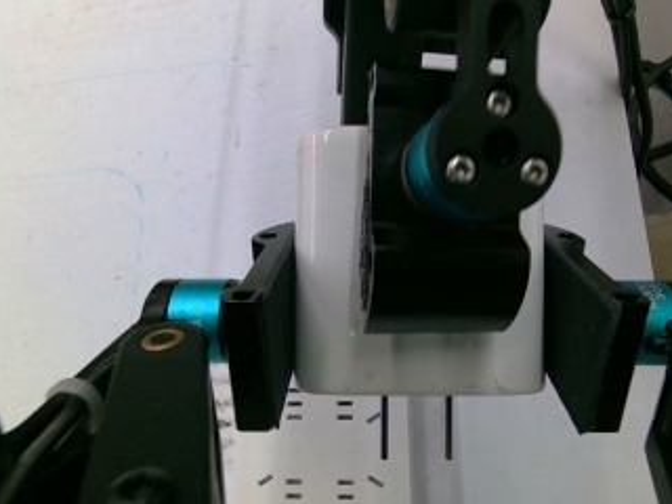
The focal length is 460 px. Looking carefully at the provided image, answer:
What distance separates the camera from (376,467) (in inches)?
8.35

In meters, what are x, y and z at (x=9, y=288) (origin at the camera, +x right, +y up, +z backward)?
(-0.210, -0.024, -0.310)

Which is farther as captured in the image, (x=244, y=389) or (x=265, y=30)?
(x=265, y=30)

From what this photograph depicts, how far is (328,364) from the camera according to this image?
8.5cm

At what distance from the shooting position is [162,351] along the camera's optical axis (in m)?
0.068

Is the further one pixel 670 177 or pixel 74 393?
pixel 670 177

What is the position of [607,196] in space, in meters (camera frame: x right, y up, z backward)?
(0.152, 0.031, -0.243)

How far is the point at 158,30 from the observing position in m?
0.334

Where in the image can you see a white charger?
[332,261]

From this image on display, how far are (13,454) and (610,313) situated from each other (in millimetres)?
83

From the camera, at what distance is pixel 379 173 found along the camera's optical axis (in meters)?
0.078

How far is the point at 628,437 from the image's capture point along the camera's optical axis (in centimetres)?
21.5

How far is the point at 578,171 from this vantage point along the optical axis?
25.0 cm

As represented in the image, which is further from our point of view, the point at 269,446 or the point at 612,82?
the point at 612,82

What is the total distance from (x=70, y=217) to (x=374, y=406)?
0.775 feet

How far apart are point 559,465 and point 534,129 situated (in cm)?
20.7

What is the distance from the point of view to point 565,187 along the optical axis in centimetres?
24.9

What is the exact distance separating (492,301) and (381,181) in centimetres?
2.7
